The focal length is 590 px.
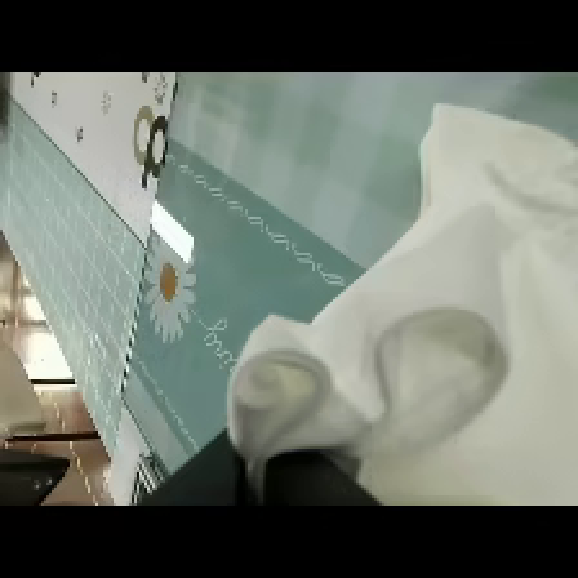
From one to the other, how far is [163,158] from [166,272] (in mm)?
129

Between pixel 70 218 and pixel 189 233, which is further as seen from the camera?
pixel 70 218

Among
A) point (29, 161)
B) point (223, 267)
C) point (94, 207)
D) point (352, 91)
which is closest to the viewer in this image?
point (352, 91)

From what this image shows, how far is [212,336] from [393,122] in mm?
276

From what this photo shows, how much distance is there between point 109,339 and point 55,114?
1.594 feet

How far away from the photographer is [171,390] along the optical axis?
2.174 ft

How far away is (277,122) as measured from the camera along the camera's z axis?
0.477m

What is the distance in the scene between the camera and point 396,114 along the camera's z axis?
36.9cm

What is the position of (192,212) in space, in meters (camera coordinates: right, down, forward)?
(-0.060, -0.112, 0.608)

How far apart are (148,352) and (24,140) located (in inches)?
32.53

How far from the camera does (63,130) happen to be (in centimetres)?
102.8

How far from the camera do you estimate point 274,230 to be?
0.482 metres

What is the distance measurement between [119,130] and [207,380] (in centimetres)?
39.1

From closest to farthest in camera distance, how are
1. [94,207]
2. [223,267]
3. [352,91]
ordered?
[352,91] → [223,267] → [94,207]

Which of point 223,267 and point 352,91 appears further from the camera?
point 223,267

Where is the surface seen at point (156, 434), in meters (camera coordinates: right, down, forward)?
(-0.113, 0.136, 0.704)

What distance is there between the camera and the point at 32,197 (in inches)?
49.90

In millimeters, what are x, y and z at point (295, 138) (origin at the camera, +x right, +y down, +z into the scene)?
(34, -142, 457)

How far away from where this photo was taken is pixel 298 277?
45.5 cm

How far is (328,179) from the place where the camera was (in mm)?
424

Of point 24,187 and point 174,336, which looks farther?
point 24,187

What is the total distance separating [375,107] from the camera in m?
0.384

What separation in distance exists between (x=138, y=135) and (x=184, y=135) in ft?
0.440
